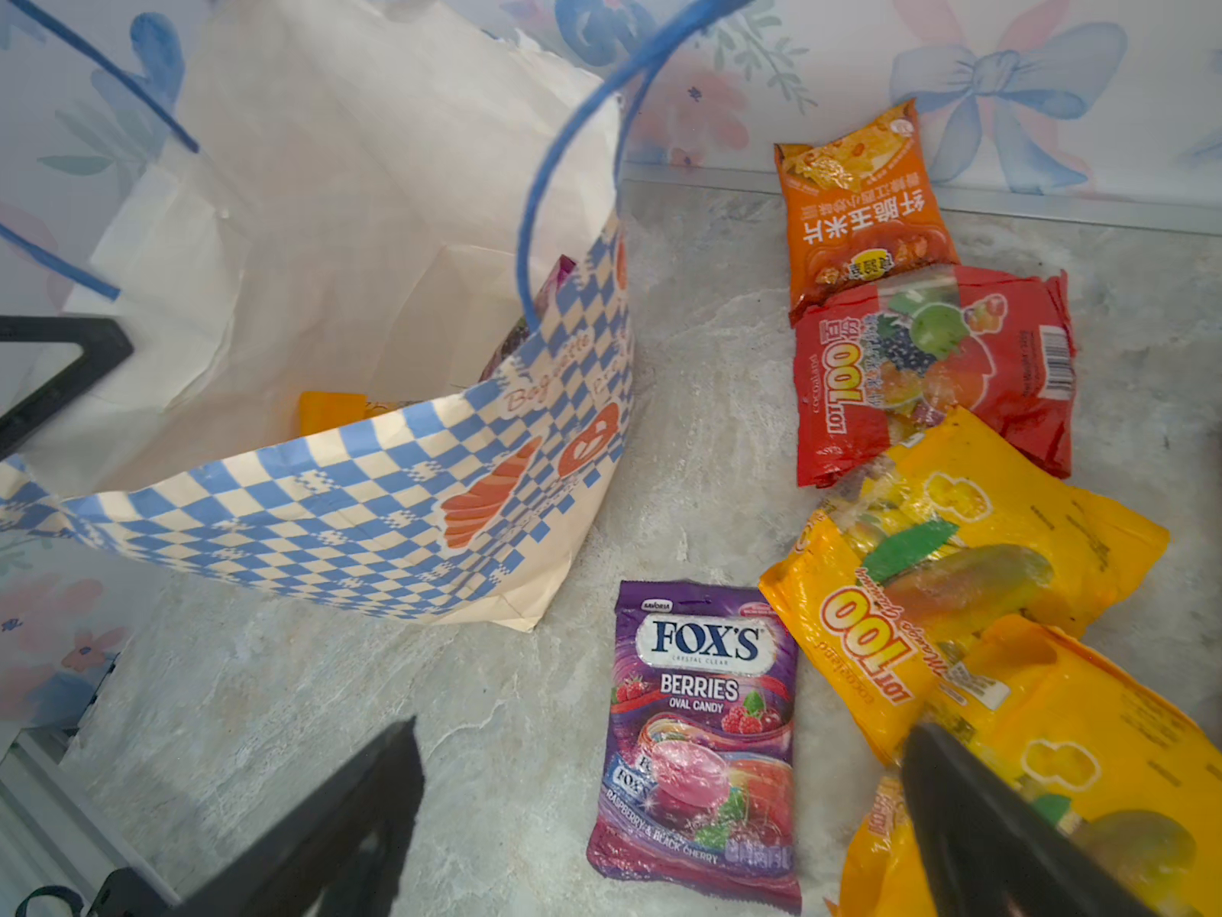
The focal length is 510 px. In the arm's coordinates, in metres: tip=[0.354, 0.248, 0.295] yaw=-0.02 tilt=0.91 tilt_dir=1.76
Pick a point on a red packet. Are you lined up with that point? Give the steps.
Red packet: pixel (929, 372)
Spot straight below the gripper: (776, 718)
Offset right in the image ≈ 0.116 m
Offset up in the image ≈ 0.195 m
Image right, in the arm's axes = (cos(yaw), sin(yaw)) = (cos(-0.02), sin(-0.02)) = (1.000, -0.020)
Image up, in the arm's axes = (-sin(yaw), cos(yaw)) = (0.020, 1.000)
Move = offset right * image right + offset up * image up = 0.116 * (1.000, -0.020) + 0.195 * (0.020, 1.000) = (0.120, 0.193) m
New position = tip + move = (0.354, 0.248) + (0.120, 0.193) = (0.474, 0.441) m
Length of the move = sqrt(0.120^2 + 0.193^2) = 0.227 m
Lined up (within 0.02 m)? 0.227 >= 0.02, so no
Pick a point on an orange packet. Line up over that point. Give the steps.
Orange packet: pixel (861, 208)
Spot straight below the gripper: (776, 718)
Offset right in the image ≈ 0.092 m
Offset up in the image ≈ 0.344 m
Image right, in the arm's axes = (cos(yaw), sin(yaw)) = (cos(-0.02), sin(-0.02)) = (1.000, -0.020)
Image up, in the arm's axes = (-sin(yaw), cos(yaw)) = (0.020, 1.000)
Move = offset right * image right + offset up * image up = 0.092 * (1.000, -0.020) + 0.344 * (0.020, 1.000) = (0.099, 0.342) m
New position = tip + move = (0.354, 0.248) + (0.099, 0.342) = (0.453, 0.590) m
Length of the move = sqrt(0.099^2 + 0.342^2) = 0.356 m
Lined up already (within 0.02 m)? 0.356 >= 0.02, so no
